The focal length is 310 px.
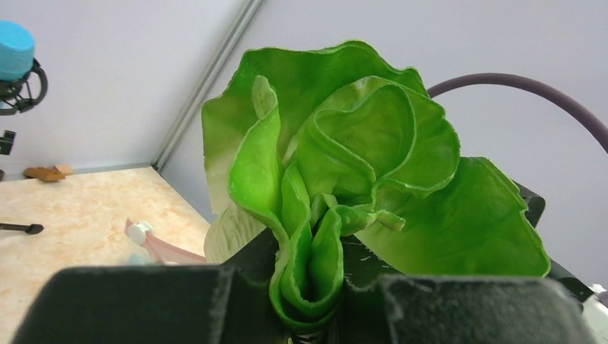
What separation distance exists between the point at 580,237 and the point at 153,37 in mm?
900

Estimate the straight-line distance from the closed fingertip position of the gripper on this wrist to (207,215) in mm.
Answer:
724

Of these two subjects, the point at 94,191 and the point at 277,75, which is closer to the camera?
the point at 277,75

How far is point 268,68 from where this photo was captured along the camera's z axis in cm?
12.4

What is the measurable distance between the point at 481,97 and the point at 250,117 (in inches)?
23.89

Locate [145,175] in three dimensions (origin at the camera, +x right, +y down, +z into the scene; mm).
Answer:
(-417, 8, 785)

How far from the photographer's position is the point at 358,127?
10.7 centimetres

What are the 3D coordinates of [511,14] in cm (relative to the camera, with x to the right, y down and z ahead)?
(37.8, -29.4, 57.1)

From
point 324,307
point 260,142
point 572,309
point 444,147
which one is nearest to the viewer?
point 572,309

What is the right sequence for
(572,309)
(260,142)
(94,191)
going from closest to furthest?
1. (572,309)
2. (260,142)
3. (94,191)

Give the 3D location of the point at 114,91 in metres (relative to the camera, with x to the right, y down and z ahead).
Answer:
(-0.393, -0.163, 0.620)

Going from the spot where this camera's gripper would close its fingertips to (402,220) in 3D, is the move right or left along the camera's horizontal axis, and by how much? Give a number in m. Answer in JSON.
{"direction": "right", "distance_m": 0.036}

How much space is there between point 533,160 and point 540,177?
0.112ft

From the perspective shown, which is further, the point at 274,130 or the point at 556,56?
the point at 556,56

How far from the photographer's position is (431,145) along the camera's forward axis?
12.1 cm

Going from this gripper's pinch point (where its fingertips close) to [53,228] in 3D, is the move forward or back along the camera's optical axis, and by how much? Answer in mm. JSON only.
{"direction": "forward", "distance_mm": 362}

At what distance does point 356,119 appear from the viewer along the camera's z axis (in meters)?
0.11

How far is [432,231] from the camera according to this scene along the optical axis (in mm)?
130

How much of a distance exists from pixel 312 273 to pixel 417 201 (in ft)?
0.20

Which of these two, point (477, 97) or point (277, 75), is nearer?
point (277, 75)

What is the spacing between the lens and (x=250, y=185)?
0.09m

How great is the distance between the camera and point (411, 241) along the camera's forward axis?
0.13 metres

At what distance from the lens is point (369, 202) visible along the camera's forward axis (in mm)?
101

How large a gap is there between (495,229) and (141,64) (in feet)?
2.30

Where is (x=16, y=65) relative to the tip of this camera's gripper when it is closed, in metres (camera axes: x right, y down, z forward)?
(-0.314, -0.134, 0.180)

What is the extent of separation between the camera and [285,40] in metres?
0.73

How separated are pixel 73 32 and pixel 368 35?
0.54 m
